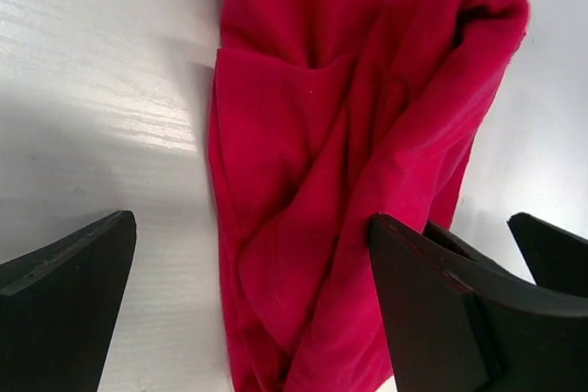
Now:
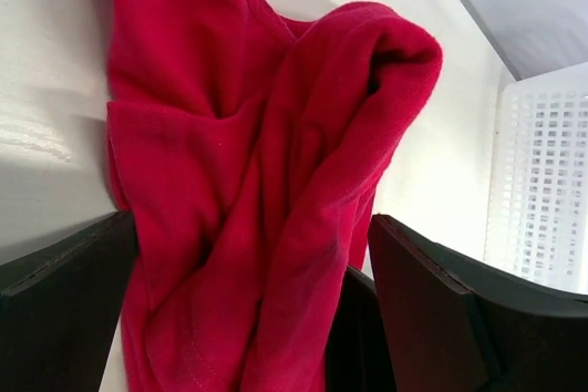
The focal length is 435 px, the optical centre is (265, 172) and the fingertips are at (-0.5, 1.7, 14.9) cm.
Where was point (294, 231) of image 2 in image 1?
[369, 176]
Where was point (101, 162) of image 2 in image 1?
[205, 103]
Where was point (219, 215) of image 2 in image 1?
[307, 158]
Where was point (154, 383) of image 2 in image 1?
[243, 299]
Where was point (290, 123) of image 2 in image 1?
[379, 77]
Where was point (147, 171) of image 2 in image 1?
[244, 112]
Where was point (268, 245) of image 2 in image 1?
[349, 188]
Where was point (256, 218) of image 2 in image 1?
[338, 161]
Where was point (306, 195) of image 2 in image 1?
[384, 143]
